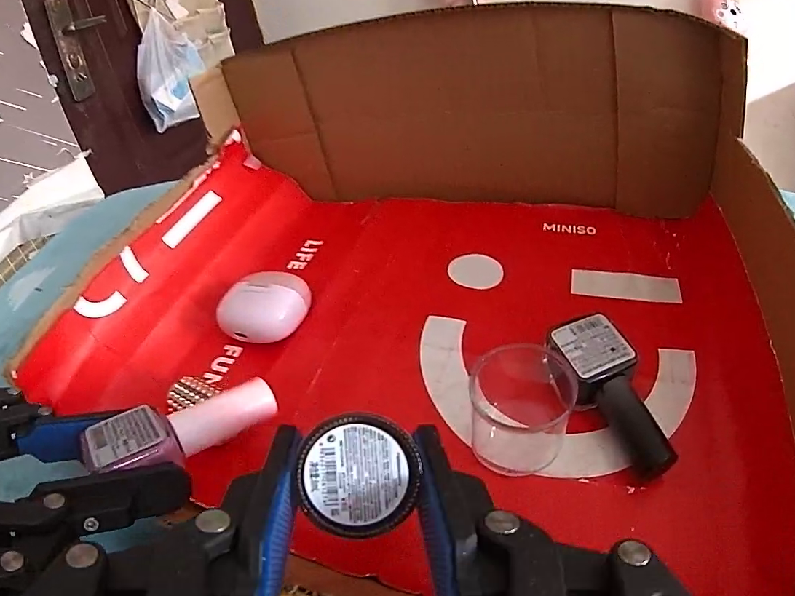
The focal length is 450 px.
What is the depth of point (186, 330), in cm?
25.8
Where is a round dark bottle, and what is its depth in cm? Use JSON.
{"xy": [357, 479], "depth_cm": 9.6}
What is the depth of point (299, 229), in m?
0.328
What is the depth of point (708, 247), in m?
0.196
